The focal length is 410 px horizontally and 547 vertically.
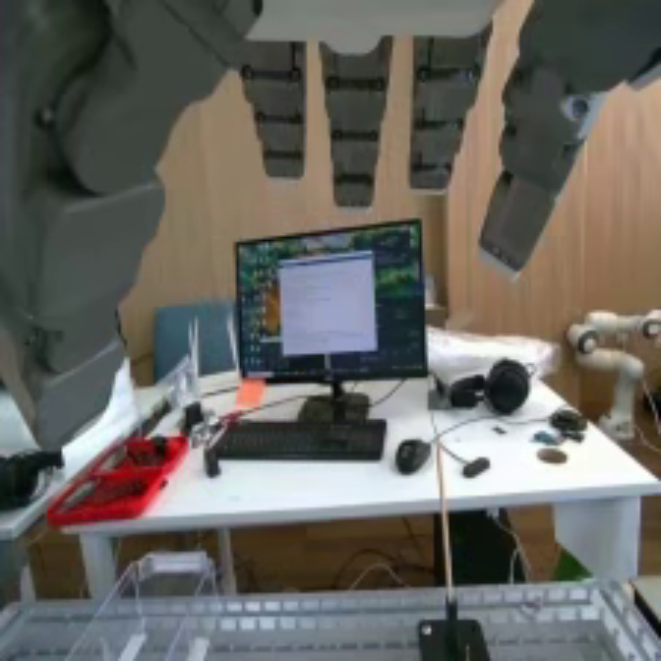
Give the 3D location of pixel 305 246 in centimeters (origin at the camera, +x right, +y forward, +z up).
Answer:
(-8.3, 114.2, 17.5)

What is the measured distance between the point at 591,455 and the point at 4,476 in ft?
4.16

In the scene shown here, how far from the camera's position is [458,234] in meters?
2.51

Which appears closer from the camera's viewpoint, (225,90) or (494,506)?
(494,506)

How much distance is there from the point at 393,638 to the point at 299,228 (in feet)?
8.11

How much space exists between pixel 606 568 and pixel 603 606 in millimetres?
442

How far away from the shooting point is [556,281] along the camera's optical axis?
2539 mm

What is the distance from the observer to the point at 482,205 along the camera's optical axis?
8.160 ft

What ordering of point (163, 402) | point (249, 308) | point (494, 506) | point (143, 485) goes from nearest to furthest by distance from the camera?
point (494, 506) < point (143, 485) < point (249, 308) < point (163, 402)

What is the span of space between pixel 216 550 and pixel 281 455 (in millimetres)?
1110

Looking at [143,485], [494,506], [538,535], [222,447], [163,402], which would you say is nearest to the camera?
[494,506]

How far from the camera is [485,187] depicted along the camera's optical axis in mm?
2475

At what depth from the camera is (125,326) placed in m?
2.90

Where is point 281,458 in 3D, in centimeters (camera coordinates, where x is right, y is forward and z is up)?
(-12.7, 97.2, -23.5)

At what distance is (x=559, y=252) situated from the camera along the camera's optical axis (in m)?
2.52

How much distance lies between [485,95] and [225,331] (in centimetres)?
193.2

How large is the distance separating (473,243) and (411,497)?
77.79 inches

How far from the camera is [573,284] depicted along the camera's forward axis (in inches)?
100.11

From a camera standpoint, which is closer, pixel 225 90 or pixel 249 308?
pixel 249 308

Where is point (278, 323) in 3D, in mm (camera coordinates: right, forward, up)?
(-161, 1167, 13)

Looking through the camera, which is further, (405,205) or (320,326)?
(405,205)

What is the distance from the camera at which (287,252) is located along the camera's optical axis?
1.15m

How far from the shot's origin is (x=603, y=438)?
0.90 meters
